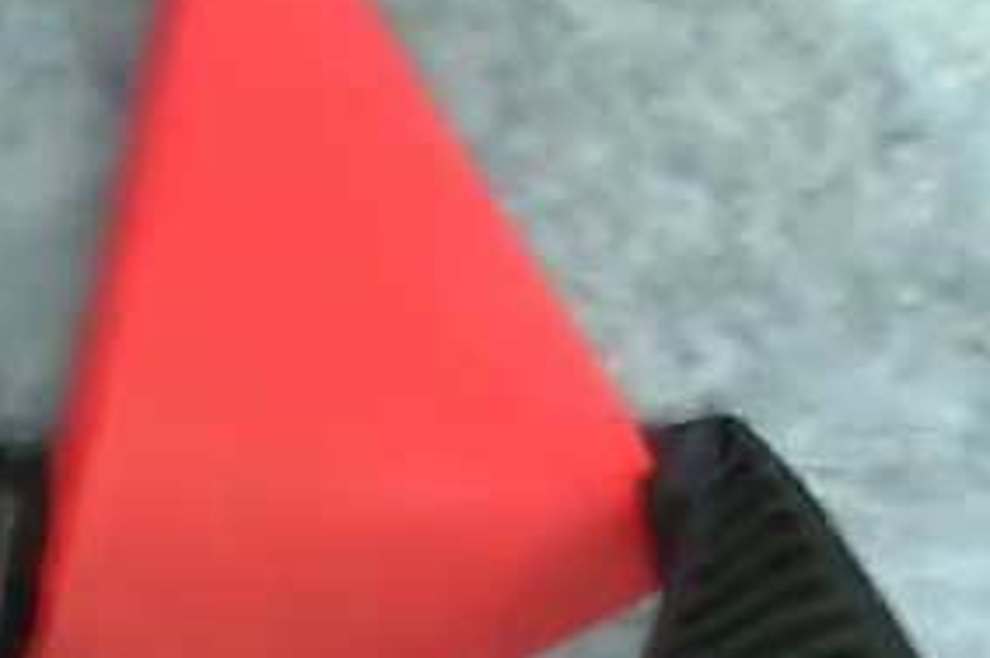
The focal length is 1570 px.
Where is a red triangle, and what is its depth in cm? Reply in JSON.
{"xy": [358, 460], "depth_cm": 10.1}
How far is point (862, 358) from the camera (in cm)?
10.3
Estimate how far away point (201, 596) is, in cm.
10.4
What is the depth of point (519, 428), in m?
0.101
